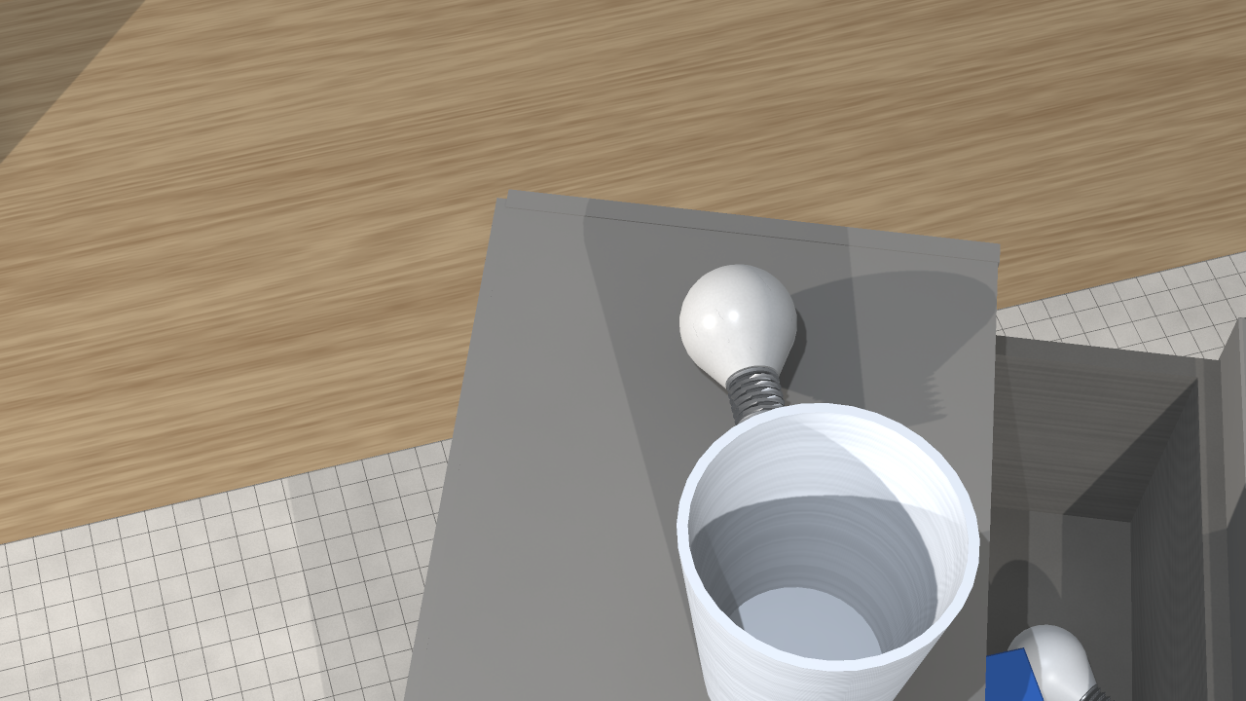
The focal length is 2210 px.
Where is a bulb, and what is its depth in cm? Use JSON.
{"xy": [741, 334], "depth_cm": 68.5}
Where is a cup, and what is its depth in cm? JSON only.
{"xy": [822, 555], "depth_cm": 65.6}
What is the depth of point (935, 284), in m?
0.737
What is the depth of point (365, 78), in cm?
243.0
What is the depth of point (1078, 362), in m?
0.763
